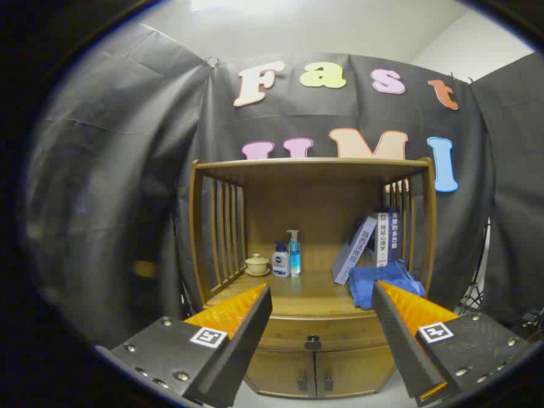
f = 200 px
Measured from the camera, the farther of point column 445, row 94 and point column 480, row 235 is point column 445, row 94.
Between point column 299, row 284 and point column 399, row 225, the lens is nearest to point column 399, row 225.
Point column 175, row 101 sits 0.759 metres from the camera.
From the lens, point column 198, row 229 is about 0.473 metres away.
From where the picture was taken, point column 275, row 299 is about 0.479 metres away.
